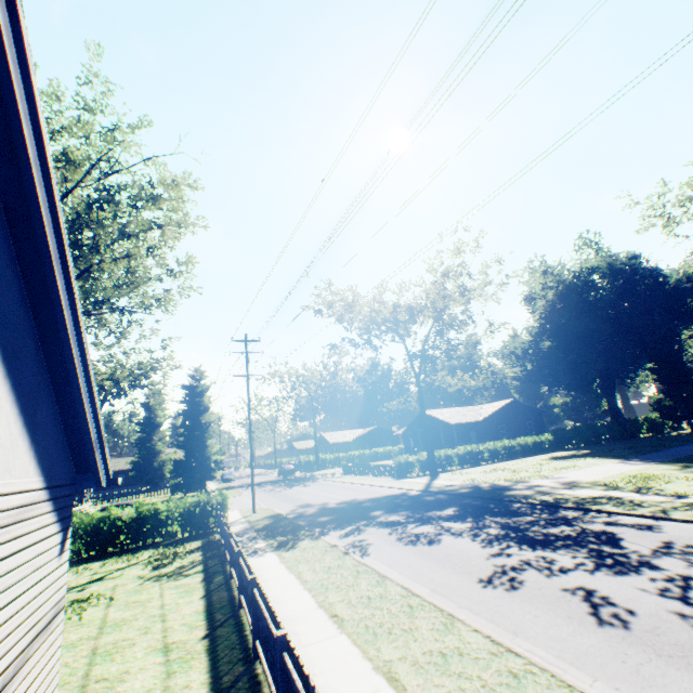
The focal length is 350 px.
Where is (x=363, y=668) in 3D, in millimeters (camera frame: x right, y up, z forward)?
(259, -4972, 5348)

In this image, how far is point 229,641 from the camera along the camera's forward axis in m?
6.86

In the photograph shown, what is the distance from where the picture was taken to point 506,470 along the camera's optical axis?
2759 centimetres

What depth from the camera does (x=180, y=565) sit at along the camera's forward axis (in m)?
12.6

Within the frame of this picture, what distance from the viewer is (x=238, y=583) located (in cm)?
842

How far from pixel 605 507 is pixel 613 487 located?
477 cm

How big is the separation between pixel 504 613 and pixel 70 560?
18401 mm

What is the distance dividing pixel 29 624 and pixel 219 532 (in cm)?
1365

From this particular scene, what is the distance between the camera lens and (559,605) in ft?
21.7

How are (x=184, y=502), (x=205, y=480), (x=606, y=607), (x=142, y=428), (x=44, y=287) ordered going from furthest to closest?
1. (x=142, y=428)
2. (x=205, y=480)
3. (x=184, y=502)
4. (x=606, y=607)
5. (x=44, y=287)

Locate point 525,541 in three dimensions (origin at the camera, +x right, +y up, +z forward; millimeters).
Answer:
(5374, -5861, 10391)

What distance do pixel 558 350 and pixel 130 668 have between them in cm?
4972

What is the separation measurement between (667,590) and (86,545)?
2095 cm

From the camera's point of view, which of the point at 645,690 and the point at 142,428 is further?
the point at 142,428

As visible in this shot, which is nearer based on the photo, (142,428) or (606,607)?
(606,607)

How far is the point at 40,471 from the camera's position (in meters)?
4.66

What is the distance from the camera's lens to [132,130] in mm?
21172

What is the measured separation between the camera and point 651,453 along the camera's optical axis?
26734mm

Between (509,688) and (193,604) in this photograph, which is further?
(193,604)

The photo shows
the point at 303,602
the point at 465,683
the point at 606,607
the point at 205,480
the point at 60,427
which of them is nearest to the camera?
the point at 465,683

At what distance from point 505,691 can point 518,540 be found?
6997 mm

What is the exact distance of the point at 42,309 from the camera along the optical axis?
176 inches

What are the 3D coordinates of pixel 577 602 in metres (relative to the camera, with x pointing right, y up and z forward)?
(4.43, -4.91, 6.64)
